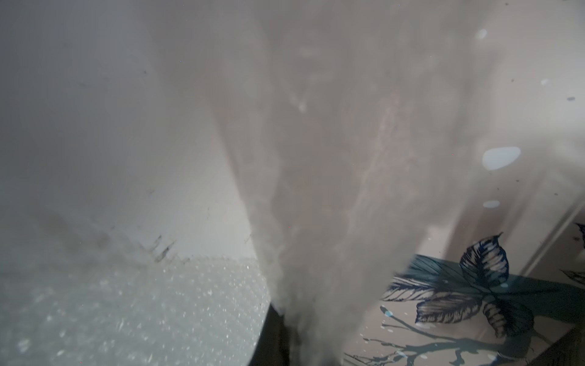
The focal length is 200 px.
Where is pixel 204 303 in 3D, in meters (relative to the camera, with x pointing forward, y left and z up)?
(0.167, 0.071, -0.094)

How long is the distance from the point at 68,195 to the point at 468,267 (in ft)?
1.645

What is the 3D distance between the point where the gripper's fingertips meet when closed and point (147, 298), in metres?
0.096

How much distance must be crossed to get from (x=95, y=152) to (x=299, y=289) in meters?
0.110

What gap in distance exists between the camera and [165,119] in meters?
0.124

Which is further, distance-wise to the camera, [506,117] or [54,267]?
[506,117]

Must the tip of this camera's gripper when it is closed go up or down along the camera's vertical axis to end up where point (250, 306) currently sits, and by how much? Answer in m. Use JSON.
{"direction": "down", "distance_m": 0.079}

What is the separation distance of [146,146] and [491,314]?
597mm

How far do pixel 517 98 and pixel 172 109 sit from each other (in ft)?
1.023

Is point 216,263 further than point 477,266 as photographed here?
No

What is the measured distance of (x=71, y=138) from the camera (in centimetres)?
9.0

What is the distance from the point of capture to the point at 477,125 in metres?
0.238

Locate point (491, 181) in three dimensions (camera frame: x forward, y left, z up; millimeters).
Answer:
(260, -255, -1)

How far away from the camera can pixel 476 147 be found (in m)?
0.248

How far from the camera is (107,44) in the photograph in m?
0.097

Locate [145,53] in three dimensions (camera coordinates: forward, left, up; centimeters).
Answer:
(11.1, 7.9, 6.4)

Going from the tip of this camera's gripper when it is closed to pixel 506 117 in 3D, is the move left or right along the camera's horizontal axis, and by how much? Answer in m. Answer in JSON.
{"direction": "right", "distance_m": 0.228}

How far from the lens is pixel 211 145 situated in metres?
0.155

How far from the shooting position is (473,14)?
0.611 ft

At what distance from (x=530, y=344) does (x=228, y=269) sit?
1.942 feet

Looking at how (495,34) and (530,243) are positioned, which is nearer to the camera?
(495,34)

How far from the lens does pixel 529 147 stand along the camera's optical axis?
0.736ft

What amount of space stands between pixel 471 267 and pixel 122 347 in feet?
1.543

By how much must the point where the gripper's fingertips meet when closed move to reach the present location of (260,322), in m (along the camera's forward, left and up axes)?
(0.153, 0.037, -0.111)

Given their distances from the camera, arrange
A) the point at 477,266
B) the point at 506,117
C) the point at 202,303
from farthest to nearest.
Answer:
the point at 477,266
the point at 506,117
the point at 202,303

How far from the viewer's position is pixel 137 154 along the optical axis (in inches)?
4.46

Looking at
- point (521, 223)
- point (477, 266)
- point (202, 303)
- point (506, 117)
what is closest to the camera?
point (202, 303)
